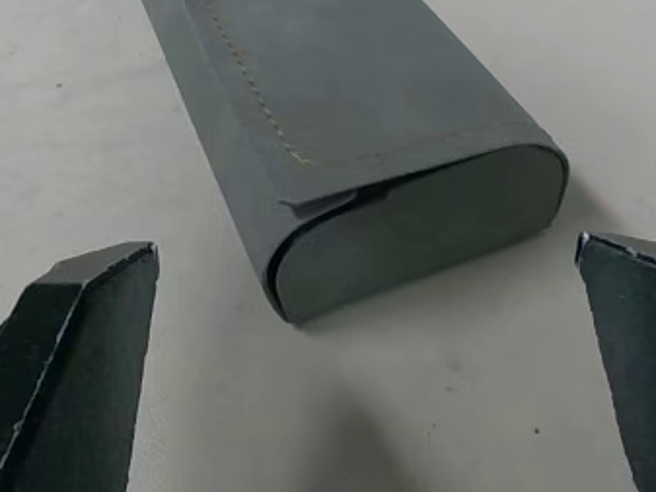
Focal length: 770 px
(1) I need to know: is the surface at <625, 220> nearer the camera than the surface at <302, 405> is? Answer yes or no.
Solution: No
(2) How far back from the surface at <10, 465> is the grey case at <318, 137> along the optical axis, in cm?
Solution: The gap is 6 cm.
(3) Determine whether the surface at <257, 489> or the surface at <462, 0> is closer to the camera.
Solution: The surface at <257, 489>.
